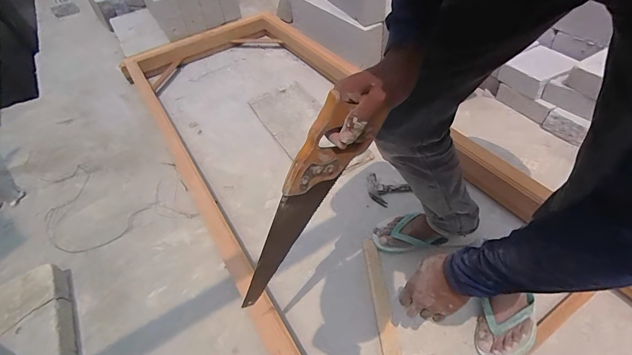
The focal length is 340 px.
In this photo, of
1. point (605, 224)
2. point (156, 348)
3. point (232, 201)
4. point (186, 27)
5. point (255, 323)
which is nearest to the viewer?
point (605, 224)

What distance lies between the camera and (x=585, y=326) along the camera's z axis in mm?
776

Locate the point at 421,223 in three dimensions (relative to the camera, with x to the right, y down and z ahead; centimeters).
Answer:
(27.9, 12.1, 89.9)

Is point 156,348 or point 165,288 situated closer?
point 156,348

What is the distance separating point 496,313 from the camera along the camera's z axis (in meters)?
0.757

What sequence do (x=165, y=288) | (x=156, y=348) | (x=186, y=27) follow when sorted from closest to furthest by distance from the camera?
(x=156, y=348)
(x=165, y=288)
(x=186, y=27)

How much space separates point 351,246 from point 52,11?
2.410 m

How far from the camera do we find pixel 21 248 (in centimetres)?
102.3

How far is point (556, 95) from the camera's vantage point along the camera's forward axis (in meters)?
1.117

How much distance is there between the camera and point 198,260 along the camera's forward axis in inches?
38.12

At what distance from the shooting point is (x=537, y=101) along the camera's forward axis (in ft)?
3.845

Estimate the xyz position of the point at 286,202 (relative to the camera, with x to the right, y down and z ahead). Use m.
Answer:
(-0.041, 0.034, 0.475)

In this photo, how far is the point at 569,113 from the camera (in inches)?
43.13

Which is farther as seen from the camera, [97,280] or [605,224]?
[97,280]

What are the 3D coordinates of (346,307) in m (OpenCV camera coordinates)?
(0.076, 0.322, 0.845)

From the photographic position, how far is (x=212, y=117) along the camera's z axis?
1.404m

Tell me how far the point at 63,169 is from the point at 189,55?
745mm

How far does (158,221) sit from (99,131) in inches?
22.39

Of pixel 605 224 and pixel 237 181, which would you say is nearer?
pixel 605 224

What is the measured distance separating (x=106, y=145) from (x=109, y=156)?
6.4 centimetres

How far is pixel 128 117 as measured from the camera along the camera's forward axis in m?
1.413

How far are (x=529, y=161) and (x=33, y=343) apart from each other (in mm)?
1438

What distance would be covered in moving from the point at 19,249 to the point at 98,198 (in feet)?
0.817
